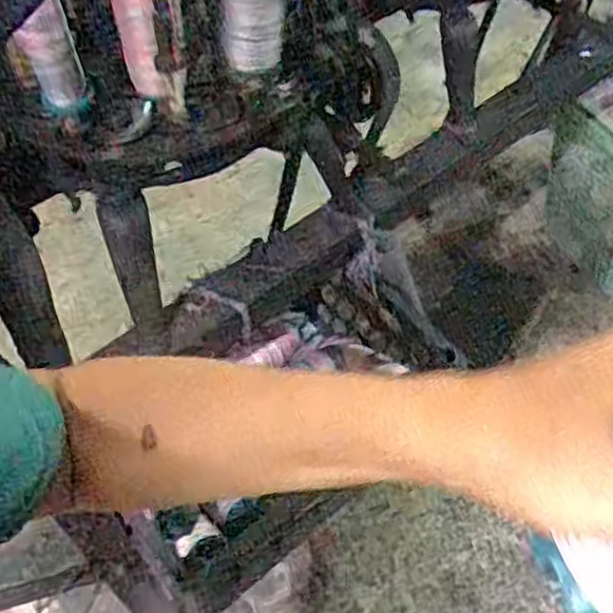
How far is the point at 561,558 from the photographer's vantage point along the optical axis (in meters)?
0.234

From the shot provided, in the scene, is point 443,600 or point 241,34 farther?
point 443,600

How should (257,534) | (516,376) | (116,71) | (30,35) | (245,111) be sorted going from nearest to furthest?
(516,376) < (30,35) < (116,71) < (245,111) < (257,534)

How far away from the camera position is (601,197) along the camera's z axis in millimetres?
1385

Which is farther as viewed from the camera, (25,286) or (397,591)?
(397,591)

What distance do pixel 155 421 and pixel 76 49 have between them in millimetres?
416

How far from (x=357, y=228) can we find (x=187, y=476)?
565 mm

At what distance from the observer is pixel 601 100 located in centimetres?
143.6

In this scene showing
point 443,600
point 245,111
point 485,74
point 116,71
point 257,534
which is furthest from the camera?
point 485,74

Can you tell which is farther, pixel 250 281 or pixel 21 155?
pixel 250 281

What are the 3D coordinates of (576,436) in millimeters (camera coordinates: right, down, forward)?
(77, 37, 215)

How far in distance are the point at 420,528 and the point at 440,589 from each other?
10.1 centimetres

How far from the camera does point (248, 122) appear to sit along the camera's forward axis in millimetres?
728

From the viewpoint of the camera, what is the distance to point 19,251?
2.323ft

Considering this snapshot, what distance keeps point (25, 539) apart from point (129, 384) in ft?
1.775

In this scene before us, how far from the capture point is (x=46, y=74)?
0.639 metres

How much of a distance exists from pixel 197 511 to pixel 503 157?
4.133ft

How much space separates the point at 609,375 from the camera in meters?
0.216

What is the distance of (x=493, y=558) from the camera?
126.0cm

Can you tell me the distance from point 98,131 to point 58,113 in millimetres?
36

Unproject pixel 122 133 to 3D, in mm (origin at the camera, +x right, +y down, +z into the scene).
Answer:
(-164, -156, 689)

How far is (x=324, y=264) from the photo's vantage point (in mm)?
852

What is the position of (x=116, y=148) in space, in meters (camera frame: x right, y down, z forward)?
(-0.172, -0.145, 0.698)
